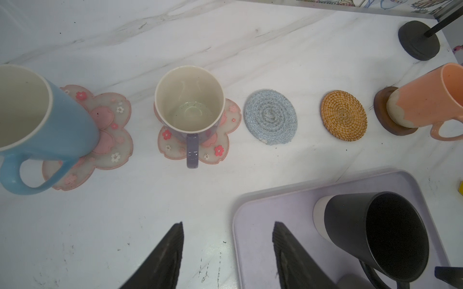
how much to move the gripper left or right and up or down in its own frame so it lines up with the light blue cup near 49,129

17.6cm left, then 2.5cm up

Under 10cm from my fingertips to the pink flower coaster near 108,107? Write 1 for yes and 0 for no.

0

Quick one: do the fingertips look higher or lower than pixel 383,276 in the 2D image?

higher

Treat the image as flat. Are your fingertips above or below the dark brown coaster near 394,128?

below

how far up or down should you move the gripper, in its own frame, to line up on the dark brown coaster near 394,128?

4.9cm down

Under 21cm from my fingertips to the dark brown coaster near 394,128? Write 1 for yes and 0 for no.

0

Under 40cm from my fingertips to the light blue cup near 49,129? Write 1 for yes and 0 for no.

1

